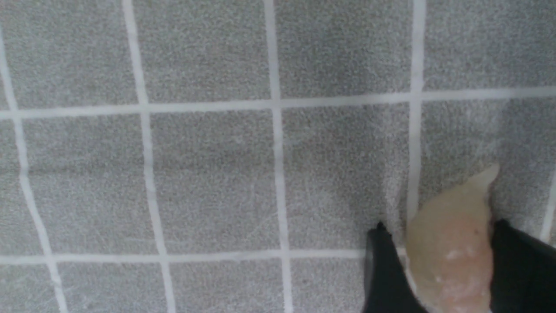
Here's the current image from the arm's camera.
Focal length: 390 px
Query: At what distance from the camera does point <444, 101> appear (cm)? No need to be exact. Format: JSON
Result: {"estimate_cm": 11}
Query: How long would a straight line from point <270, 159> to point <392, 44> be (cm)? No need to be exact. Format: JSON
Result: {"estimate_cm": 5}
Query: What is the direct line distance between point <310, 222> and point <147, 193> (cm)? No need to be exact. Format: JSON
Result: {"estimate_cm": 5}
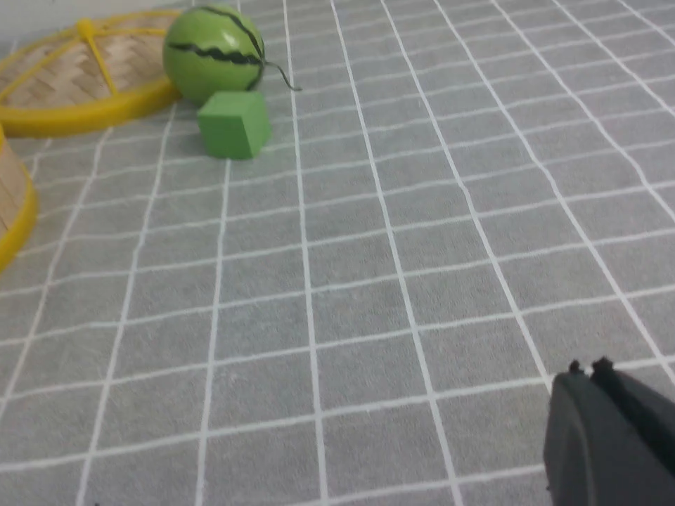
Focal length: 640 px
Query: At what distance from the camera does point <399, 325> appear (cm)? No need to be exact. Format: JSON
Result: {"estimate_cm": 30}
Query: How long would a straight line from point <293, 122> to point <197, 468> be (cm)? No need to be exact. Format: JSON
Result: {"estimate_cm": 28}
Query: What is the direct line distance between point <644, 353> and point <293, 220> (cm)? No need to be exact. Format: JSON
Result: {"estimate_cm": 20}
